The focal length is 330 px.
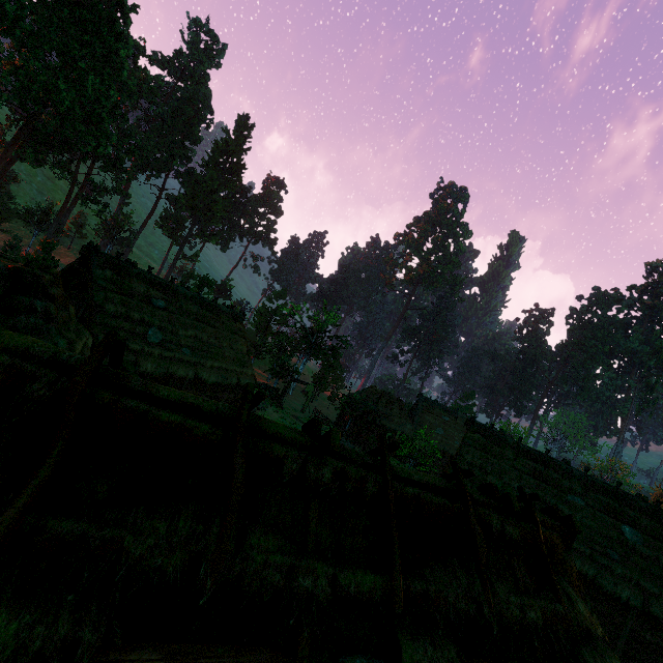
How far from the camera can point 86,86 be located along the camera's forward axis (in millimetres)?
30797

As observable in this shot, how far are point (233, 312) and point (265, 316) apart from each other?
28.6m

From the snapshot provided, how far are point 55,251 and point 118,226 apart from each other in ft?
29.8

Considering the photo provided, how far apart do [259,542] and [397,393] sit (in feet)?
256

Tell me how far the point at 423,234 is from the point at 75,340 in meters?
73.7

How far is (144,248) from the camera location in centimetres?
7256

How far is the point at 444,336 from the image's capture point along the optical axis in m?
73.7

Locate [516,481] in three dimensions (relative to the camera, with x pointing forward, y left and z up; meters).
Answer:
(21.09, -11.77, -9.53)

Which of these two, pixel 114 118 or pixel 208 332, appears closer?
pixel 208 332

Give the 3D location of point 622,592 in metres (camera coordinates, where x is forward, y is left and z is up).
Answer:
(16.52, -14.48, -12.98)

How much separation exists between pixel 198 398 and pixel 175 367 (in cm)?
1690

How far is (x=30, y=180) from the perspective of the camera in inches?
2170

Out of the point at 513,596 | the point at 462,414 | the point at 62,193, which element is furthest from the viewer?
the point at 62,193

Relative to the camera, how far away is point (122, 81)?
38.2m

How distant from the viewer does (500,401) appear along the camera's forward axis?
76.4 metres

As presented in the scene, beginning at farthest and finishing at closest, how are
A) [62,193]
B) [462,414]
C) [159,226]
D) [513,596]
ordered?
[62,193], [159,226], [462,414], [513,596]

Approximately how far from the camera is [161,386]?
3996 millimetres

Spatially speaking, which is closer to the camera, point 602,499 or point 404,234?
point 602,499

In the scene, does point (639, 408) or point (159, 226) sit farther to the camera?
point (639, 408)

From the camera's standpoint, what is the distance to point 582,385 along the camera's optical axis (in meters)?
68.2

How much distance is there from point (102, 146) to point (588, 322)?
281 feet

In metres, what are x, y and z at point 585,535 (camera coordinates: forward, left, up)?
(18.55, -14.23, -11.39)

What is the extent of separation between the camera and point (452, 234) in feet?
254
